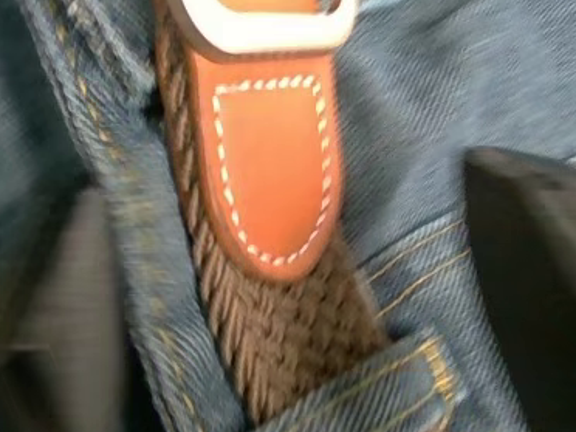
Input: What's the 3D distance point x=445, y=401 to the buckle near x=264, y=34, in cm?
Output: 6.7 centimeters
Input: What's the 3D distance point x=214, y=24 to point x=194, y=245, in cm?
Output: 3.3 centimeters
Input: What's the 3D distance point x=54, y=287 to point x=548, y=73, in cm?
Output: 12.8 centimeters
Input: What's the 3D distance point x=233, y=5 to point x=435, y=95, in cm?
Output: 5.4 centimeters
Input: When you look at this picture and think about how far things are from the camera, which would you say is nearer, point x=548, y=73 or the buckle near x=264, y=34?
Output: the buckle near x=264, y=34
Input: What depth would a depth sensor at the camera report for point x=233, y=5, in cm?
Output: 9.5 centimeters
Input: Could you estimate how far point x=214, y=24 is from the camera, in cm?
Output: 9.0 centimeters
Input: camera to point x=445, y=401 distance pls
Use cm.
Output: 10.4 centimeters
